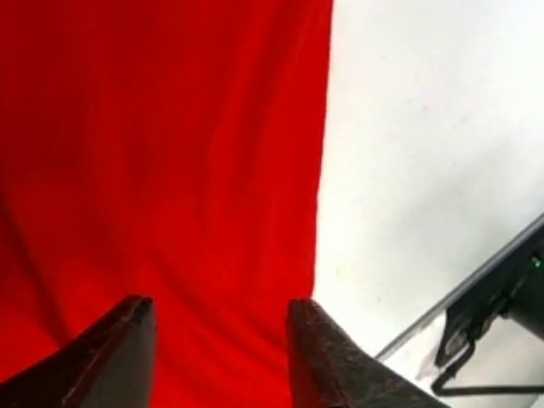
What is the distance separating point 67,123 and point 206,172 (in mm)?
59

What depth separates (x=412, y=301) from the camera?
431 mm

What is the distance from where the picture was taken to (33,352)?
0.644 feet

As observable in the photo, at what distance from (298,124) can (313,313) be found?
117mm

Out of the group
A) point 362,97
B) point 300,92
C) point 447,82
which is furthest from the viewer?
point 447,82

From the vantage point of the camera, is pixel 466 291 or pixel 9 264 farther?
pixel 466 291

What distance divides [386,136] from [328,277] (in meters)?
0.08

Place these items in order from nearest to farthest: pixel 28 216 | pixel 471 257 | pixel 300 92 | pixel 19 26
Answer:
pixel 19 26
pixel 28 216
pixel 300 92
pixel 471 257

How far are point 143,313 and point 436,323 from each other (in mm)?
384

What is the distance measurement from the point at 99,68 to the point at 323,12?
3.23 inches

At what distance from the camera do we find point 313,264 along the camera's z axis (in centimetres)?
29.6

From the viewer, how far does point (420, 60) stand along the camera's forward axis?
0.914ft

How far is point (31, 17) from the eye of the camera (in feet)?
0.47

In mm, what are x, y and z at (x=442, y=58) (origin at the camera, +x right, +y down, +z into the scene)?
(73, -62, 291)

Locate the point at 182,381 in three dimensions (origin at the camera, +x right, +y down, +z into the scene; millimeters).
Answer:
(-36, 72, 266)

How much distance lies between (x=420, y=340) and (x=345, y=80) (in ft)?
0.92

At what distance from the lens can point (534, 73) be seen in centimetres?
37.0

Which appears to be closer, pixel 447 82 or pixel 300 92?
pixel 300 92

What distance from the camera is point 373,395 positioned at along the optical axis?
0.09 meters

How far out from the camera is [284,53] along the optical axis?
0.687 feet

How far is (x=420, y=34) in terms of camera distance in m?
0.27

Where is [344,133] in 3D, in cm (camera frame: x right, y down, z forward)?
(2.8, -2.8, 26.7)
